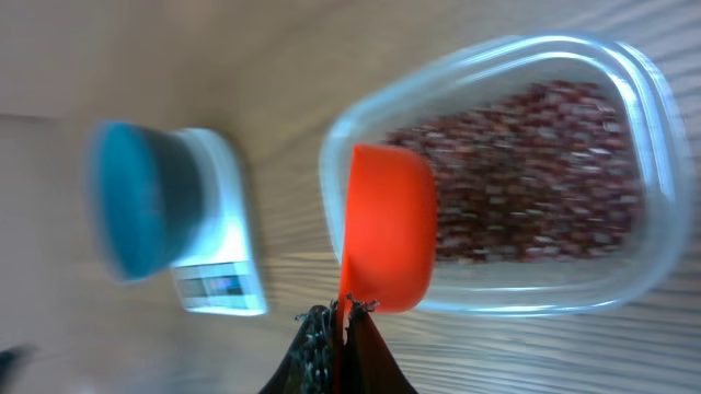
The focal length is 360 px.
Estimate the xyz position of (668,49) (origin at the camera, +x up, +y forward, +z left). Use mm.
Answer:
(69, 167, -152)

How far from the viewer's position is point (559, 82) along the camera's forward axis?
0.542 feet

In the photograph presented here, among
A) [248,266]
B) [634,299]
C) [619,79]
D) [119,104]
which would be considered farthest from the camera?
[119,104]

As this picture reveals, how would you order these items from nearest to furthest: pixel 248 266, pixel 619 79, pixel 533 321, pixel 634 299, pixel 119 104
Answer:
1. pixel 619 79
2. pixel 634 299
3. pixel 533 321
4. pixel 248 266
5. pixel 119 104

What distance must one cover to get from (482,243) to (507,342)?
0.076 m

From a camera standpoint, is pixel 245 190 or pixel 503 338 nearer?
pixel 503 338

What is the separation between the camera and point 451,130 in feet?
0.678

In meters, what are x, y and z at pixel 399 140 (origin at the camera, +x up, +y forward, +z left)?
(0.035, 0.225, -0.033)

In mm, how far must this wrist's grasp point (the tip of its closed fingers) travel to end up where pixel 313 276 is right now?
246

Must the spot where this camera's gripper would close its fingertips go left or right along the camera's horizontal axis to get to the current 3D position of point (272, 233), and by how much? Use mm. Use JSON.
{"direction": "left", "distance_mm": 78}

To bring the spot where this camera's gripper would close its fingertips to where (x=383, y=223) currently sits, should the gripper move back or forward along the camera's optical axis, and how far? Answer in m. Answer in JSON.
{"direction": "forward", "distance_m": 0.019}

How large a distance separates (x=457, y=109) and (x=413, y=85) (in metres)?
0.039

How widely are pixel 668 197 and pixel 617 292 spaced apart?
4.8 centimetres

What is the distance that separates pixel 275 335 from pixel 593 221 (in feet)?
1.054

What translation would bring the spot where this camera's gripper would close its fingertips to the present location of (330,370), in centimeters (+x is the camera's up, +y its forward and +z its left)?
(0.4, -3.3, 0.3)

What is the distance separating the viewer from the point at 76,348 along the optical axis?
93.6 cm

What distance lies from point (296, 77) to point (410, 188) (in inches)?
9.57

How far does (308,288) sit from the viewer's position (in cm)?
34.1

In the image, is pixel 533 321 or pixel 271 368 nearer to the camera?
pixel 533 321

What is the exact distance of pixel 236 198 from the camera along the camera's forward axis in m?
0.373

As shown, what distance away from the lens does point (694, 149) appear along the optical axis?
16.3 centimetres

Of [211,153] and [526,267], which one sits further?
[211,153]

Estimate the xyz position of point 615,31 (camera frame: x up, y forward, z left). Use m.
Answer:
(0.084, 0.179, -0.136)

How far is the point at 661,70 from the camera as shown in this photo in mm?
169

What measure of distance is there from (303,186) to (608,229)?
0.237 metres

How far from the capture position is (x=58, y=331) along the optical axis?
92.3cm

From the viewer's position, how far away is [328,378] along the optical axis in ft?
0.193
